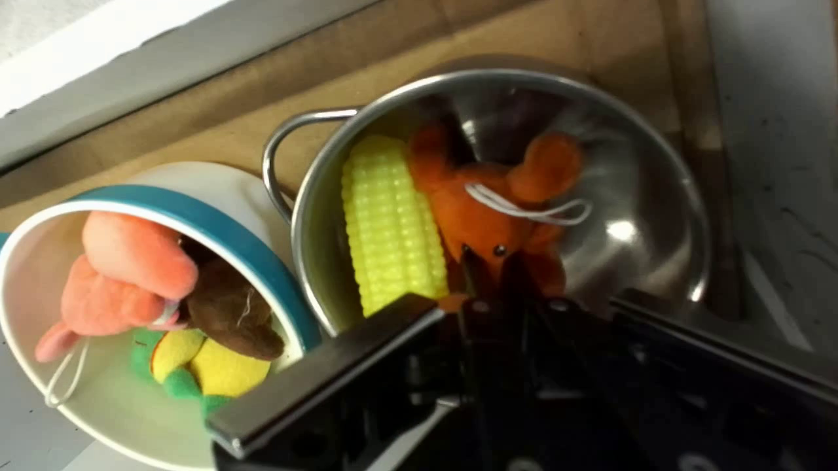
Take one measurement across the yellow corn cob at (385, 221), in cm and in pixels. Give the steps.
Actual span ≈ 2.9 cm
Opposite edges: (347, 230), (431, 212)
Span in pixels = √((431 - 347)² + (230 - 212)²) = 86 px
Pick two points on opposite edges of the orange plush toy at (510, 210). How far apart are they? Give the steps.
Actual span ≈ 5.4 cm
Opposite edges: (431, 205), (585, 216)
Span in pixels = √((585 - 431)² + (216 - 205)²) = 154 px
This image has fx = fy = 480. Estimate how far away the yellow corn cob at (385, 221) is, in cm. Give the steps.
Depth = focal length × actual span / span in pixels = 480 × 2.9 / 86 = 16.2 cm
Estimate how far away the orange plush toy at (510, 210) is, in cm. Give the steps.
Depth = focal length × actual span / span in pixels = 480 × 5.4 / 154 = 16.8 cm
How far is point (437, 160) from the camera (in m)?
0.16
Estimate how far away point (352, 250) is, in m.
0.17
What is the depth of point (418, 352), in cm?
11.6
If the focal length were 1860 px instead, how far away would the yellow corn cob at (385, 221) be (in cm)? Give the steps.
Depth = focal length × actual span / span in pixels = 1860 × 2.9 / 86 = 62.7 cm
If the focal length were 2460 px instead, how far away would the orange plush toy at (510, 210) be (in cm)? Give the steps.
Depth = focal length × actual span / span in pixels = 2460 × 5.4 / 154 = 86.3 cm
